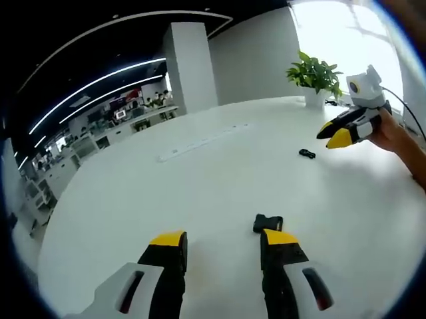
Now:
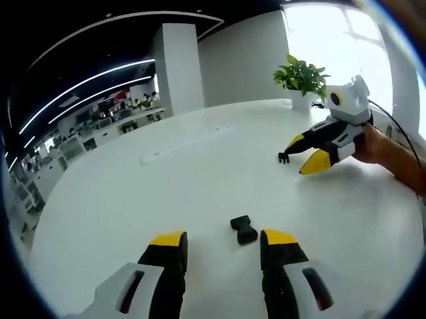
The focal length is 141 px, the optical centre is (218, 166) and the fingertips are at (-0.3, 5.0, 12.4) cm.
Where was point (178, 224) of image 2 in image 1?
[189, 223]
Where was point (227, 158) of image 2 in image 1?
[248, 155]
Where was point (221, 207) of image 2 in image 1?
[238, 205]
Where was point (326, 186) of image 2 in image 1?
[345, 183]
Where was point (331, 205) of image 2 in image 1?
[349, 202]
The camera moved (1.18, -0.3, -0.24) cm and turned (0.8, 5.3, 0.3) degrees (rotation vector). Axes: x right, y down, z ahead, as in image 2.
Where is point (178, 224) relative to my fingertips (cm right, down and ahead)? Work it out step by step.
Same point in image 1: (189, 223)
Lens distortion: small
Corrected for the turn = (189, 223) rotated by (-0.8, -5.3, -0.3) degrees = (175, 227)
Shift in x = 175 - 178 = -3 px, too small to triangulate
Depth by eye: about 14.6 cm
Right of the camera: about -4.6 cm
Down from the camera: about 6.5 cm
Offset = (right, down, depth) - fingertips = (-4.6, 6.5, 14.6) - (-0.3, 5.0, 12.4) = (-4.3, 1.5, 2.2) cm
Would closing now pinch that exact spot? no
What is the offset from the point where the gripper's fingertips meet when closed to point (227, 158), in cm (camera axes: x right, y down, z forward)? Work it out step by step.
Same point in image 1: (248, 155)
Lens distortion: small
Corrected for the turn = (248, 155) rotated by (-0.8, -5.3, -0.3) degrees = (235, 157)
Shift in x = 235 - 227 = 8 px, too small to triangulate
Depth by eye: about 26.5 cm
Right of the camera = (x - centre x) * depth / focal length = (227 - 218) * 26.5 / 141 = 1.7 cm
Down from the camera = (y - centre y) * depth / focal length = (158 - 166) * 26.5 / 141 = -1.5 cm
Offset = (right, down, depth) - fingertips = (1.7, -1.5, 26.5) - (-0.3, 5.0, 12.4) = (2.0, -6.5, 14.1) cm
Would closing now pinch that exact spot? no
